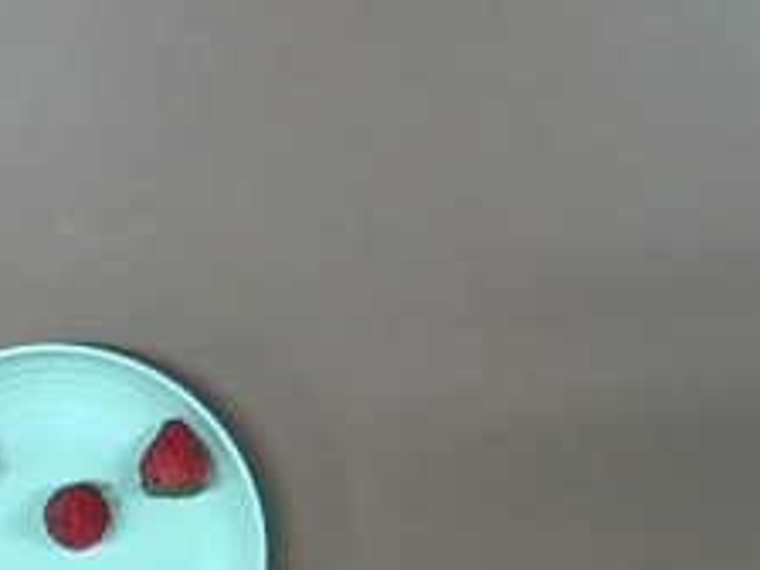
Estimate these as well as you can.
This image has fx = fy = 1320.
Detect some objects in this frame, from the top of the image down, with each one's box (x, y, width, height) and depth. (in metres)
red strawberry: [139, 417, 71, 82]; 0.610 m
red strawberry: [44, 482, 68, 71]; 0.614 m

